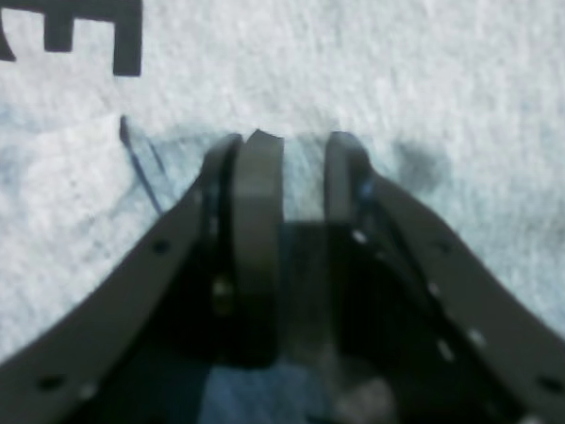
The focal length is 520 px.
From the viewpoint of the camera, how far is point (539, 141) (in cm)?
11.0

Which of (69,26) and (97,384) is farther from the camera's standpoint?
(69,26)

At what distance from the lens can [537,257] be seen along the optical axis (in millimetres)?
114

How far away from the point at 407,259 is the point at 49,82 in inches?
3.51

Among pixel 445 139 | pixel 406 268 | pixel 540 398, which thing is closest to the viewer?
pixel 540 398

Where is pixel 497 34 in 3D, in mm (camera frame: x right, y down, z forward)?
(48, -39, 109)

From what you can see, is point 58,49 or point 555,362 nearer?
point 555,362

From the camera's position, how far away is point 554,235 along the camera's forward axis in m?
0.113

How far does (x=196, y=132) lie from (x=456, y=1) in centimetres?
6.4

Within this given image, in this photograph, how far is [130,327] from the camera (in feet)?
0.226

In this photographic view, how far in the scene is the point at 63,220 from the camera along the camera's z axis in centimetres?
12.0

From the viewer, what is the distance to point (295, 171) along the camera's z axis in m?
0.116

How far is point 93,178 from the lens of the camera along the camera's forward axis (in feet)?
0.392

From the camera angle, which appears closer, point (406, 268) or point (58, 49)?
point (406, 268)

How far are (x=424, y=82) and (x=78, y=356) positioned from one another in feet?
0.282

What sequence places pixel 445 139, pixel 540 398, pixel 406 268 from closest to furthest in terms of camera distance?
pixel 540 398, pixel 406 268, pixel 445 139

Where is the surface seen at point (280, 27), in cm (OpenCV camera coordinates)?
(0.0, -4.0, 11.3)

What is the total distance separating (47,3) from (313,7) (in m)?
0.058

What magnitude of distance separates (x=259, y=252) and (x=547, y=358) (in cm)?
5.0

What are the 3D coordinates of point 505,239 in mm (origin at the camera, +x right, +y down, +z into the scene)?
(51, 6, 114)

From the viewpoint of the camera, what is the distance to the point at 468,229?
11.5 centimetres

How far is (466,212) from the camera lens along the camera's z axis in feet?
0.374

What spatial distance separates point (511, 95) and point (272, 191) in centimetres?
5.9
